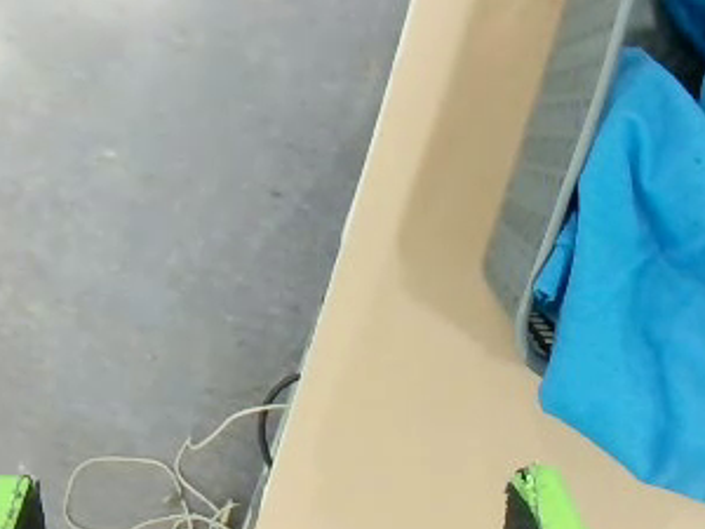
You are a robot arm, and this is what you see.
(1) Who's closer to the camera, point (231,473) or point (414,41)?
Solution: point (414,41)
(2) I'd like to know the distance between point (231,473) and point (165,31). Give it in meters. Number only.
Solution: 0.7
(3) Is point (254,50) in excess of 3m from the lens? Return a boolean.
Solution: false
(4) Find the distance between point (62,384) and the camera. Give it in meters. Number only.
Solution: 1.3
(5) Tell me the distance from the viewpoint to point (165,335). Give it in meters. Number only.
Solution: 1.3
